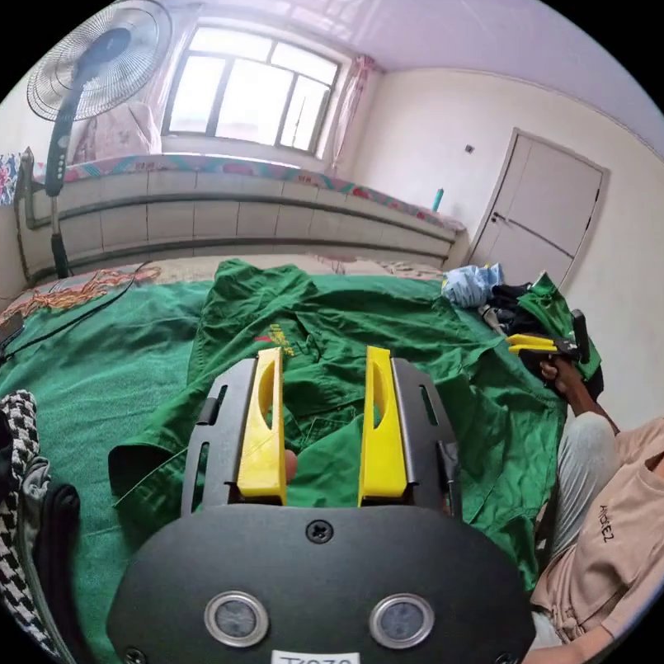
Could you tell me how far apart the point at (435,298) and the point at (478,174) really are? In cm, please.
294.9 centimetres

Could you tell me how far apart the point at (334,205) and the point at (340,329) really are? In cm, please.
134.9 centimetres

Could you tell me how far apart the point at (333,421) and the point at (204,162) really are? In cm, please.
135.9 centimetres

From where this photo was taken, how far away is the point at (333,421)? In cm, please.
32.9 centimetres

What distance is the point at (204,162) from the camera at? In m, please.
0.926 metres

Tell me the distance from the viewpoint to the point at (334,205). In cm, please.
155.5 centimetres

